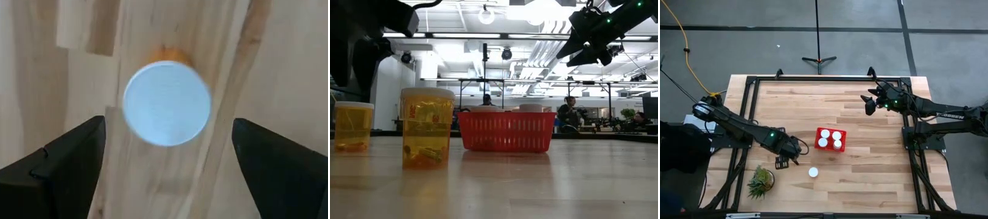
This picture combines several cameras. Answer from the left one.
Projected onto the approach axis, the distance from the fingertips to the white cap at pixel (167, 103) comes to 2 cm.
